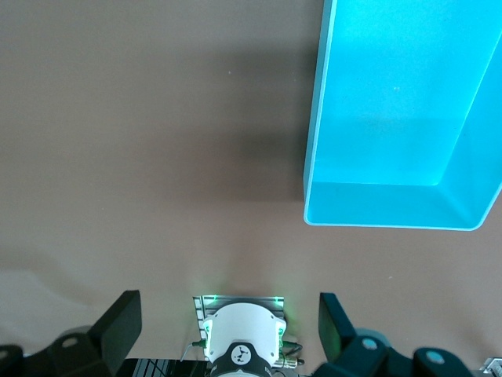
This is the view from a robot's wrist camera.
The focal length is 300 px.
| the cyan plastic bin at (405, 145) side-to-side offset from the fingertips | Right 0.242 metres |
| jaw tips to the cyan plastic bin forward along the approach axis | 0.299 metres |
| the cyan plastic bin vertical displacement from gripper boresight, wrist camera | Up 0.092 metres |
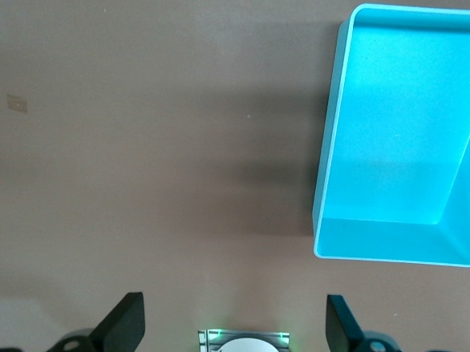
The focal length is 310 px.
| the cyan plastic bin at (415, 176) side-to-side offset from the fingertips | Right 0.267 metres |
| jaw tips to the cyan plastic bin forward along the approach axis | 0.337 metres |
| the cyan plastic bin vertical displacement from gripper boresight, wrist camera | Up 0.041 metres |
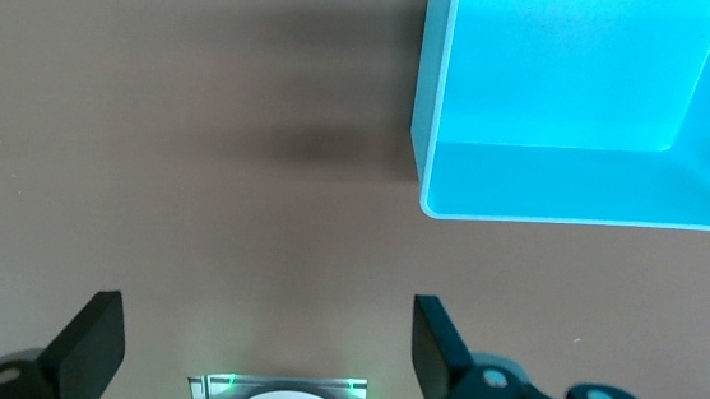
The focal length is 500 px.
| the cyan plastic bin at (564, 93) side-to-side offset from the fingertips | Right 0.220 metres |
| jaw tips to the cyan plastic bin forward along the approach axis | 0.236 metres |
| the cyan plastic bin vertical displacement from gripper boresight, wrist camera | Up 0.060 metres |
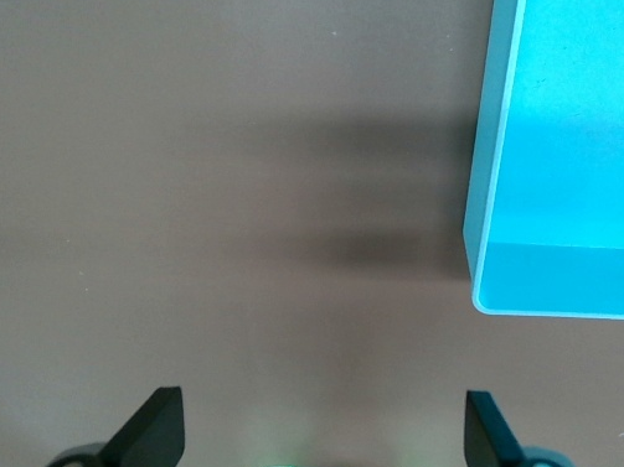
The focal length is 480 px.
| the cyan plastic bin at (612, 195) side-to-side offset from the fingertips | Right 0.224 metres |
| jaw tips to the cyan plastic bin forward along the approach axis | 0.243 metres |
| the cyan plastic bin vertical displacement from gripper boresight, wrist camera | Up 0.060 metres |
